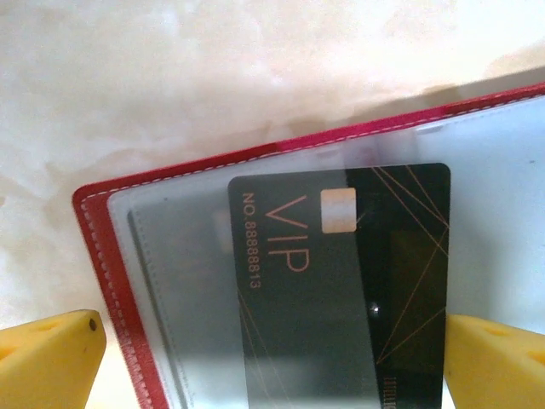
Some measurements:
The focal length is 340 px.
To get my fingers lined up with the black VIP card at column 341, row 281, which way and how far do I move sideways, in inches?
0.7in right.

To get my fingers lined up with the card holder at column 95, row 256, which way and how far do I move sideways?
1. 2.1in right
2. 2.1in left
2

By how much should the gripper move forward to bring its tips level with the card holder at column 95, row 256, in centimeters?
1.4cm.

